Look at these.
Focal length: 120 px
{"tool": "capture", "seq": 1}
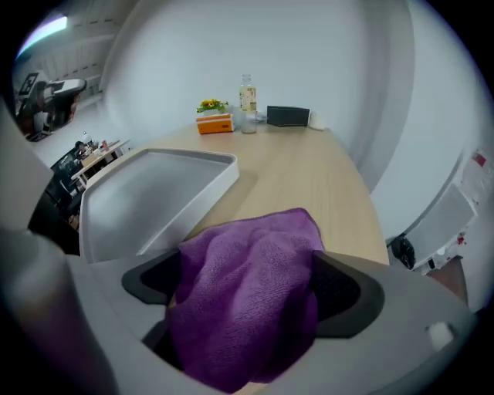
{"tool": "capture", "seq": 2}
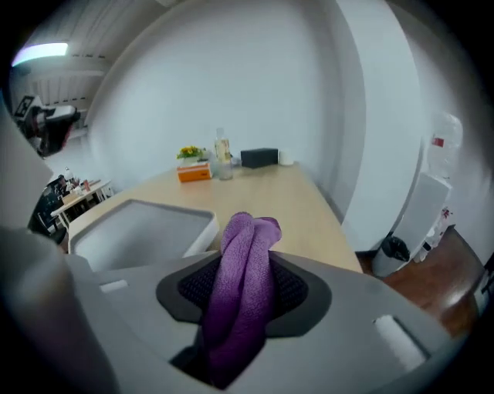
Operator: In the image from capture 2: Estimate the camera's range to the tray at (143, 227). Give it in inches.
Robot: Approximately 8.0 in.
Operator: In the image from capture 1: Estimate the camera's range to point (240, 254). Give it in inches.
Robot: Approximately 3.1 in.
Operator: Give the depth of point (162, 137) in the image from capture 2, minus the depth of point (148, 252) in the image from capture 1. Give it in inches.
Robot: 34.7 in.
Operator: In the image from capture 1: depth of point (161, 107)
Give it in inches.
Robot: Approximately 39.7 in.
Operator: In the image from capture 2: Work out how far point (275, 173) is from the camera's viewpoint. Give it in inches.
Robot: Approximately 21.0 in.
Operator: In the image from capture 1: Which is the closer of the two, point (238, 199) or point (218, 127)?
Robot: Point (238, 199).
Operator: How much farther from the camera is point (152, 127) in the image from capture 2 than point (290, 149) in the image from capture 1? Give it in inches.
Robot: 25.3 in.
